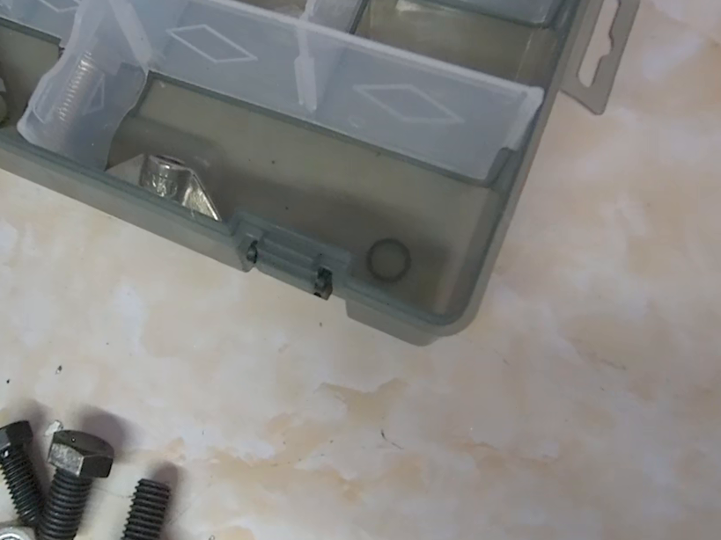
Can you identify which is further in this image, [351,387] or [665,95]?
[665,95]

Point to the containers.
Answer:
(409,286)

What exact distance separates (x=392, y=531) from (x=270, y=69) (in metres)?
0.154

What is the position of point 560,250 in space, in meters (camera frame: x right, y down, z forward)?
(0.066, -0.006, 0.229)

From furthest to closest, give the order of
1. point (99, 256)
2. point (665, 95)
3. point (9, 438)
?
point (665, 95) > point (99, 256) > point (9, 438)

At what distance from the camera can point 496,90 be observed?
18.1 cm

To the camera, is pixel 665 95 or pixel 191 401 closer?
pixel 191 401

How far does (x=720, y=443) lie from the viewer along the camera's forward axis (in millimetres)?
212

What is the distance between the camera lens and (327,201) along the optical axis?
230 mm

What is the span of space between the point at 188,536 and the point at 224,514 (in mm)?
15

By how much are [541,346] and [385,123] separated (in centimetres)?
8.9

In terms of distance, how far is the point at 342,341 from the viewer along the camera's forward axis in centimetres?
21.6

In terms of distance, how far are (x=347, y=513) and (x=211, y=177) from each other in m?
0.128

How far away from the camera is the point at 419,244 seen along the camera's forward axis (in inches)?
8.87

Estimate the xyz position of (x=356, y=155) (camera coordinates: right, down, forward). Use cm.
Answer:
(-0.4, -4.1, 23.5)

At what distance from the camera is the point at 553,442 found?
0.210 meters

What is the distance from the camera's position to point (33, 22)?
0.241 m

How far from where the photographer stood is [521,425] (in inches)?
8.30
